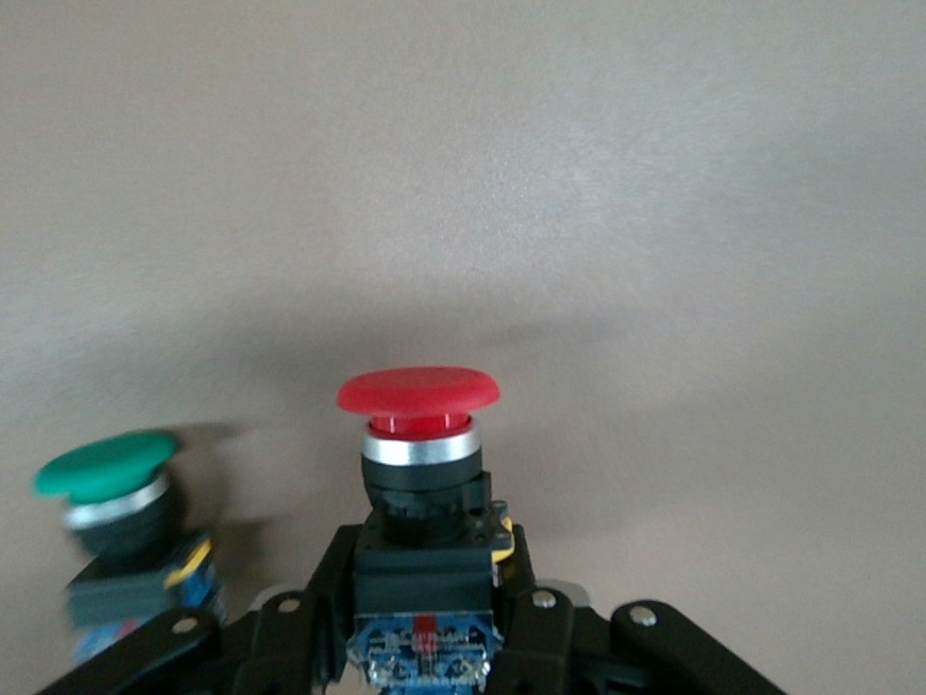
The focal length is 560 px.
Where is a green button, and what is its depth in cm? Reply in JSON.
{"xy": [107, 469], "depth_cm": 17.3}
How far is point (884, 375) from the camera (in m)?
0.202
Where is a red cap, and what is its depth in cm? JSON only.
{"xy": [413, 404], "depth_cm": 13.0}
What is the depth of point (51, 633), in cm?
21.0
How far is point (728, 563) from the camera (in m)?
0.212
